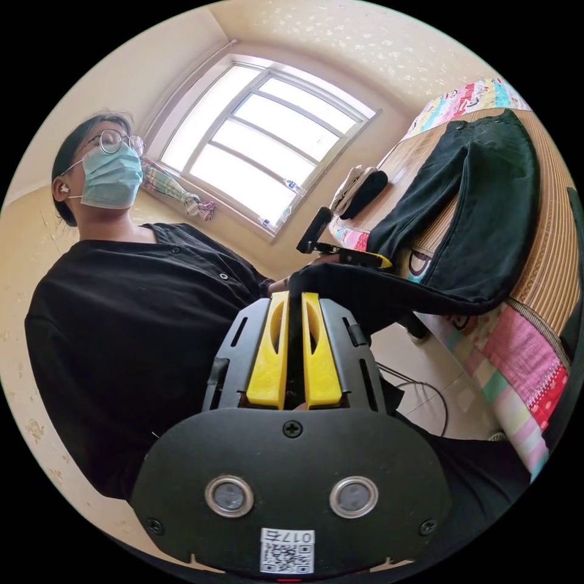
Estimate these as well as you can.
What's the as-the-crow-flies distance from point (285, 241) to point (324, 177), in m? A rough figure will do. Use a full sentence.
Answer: A string stretched from point (285, 241) to point (324, 177) would measure 0.77 m.
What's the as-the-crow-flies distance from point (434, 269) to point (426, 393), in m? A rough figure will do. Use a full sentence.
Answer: A string stretched from point (434, 269) to point (426, 393) would measure 0.68 m.
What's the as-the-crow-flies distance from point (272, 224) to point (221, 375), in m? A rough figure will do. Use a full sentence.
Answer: A string stretched from point (272, 224) to point (221, 375) would measure 1.90 m.
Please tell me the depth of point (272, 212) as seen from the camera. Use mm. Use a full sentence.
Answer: Seen from the camera, point (272, 212) lies at a depth of 1762 mm.
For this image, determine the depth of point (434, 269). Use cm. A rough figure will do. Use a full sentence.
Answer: Seen from the camera, point (434, 269) lies at a depth of 24 cm.
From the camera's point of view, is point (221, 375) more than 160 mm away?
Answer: no
